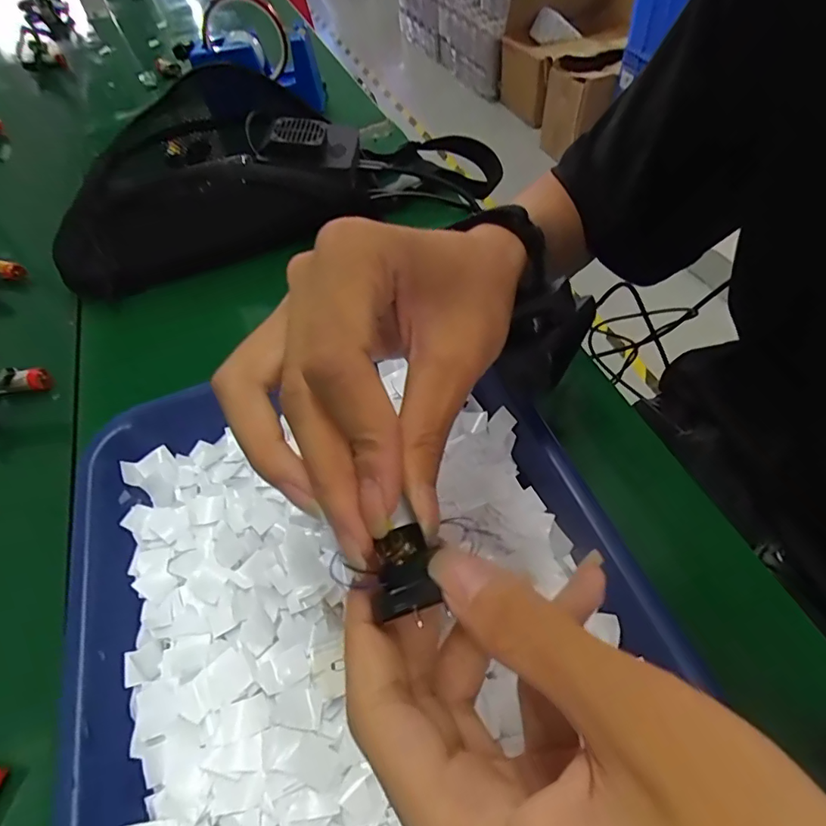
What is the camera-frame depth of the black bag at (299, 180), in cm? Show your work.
Edge pixels: (52, 261), (494, 152)
Actual span across the line of sight ~ 41.1 cm
Span in pixels = sqrt((494 - 52)**2 + (261 - 152)**2) = 455 px
Focal length ~ 490 px
Depth = focal length * actual span / span in pixels = 490 * 41.1 / 455 = 44.3 cm
